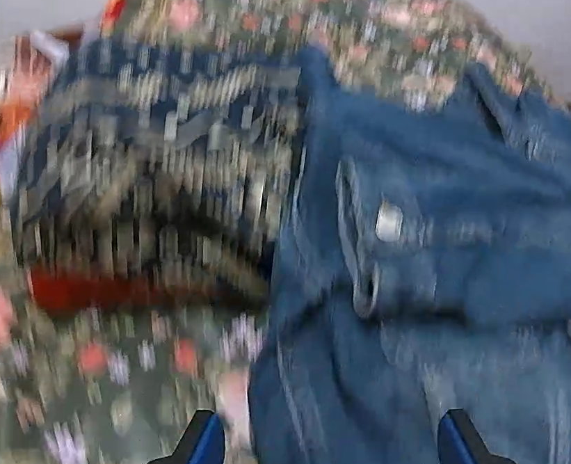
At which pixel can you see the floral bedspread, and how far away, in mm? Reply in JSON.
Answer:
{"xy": [108, 392], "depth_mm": 224}

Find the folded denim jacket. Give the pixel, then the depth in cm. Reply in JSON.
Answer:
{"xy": [470, 252], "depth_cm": 27.1}

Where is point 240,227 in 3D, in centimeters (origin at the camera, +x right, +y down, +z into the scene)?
(-2.6, -0.3, 24.8)

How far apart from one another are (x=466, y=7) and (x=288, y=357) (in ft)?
2.530

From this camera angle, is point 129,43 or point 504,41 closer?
point 129,43

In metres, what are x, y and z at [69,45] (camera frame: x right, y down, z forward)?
(-0.455, -0.409, 0.760)

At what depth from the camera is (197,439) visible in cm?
9.1

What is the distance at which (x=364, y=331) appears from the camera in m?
0.240

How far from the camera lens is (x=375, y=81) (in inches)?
20.47

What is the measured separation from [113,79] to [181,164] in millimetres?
91

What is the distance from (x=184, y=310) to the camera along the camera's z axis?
283 millimetres

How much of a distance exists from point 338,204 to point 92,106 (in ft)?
0.508

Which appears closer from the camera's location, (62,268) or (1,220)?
(62,268)

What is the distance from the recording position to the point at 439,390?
0.202m

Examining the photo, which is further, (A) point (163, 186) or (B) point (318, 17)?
(B) point (318, 17)

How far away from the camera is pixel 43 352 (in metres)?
0.235

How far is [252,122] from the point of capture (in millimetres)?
289

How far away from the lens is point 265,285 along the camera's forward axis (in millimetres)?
280

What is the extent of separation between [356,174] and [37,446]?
25.2 centimetres
